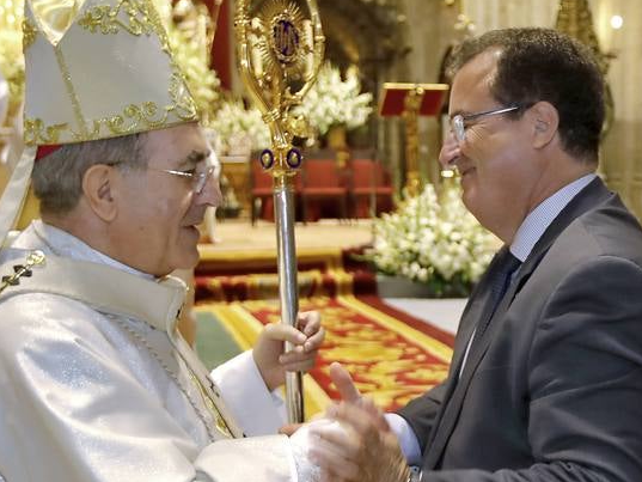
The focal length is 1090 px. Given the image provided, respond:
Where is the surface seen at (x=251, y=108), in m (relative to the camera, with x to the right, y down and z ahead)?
(-0.85, -1.61, 13.57)

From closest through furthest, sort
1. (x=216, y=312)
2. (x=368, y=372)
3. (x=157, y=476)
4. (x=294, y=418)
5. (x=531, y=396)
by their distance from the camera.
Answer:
(x=157, y=476), (x=531, y=396), (x=294, y=418), (x=368, y=372), (x=216, y=312)

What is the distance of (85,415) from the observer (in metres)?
1.29

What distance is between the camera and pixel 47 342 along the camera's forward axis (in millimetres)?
1341

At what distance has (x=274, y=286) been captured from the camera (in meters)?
8.30

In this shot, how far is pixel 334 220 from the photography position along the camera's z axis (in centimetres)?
1356

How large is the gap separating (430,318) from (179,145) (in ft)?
18.8

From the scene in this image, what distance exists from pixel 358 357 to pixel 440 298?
2258mm

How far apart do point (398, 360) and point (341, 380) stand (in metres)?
4.40

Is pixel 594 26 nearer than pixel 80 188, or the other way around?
pixel 80 188

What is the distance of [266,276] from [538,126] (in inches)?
270

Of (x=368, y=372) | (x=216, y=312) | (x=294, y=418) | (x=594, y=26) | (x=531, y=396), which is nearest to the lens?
(x=531, y=396)

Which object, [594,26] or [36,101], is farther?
[594,26]

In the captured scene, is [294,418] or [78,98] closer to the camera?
[78,98]

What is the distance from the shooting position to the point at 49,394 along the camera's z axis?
1297 mm

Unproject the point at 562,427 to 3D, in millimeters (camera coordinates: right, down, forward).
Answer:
(311, 240, 1385)

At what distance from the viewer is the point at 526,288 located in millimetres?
1538

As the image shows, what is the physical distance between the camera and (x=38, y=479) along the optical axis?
1.31m

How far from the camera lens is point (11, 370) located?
1.33 meters

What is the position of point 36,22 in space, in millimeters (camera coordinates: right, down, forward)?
(-379, -289, 1494)

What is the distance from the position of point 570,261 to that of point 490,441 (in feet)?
0.94

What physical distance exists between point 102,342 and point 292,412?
73 centimetres

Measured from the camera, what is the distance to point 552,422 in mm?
1393
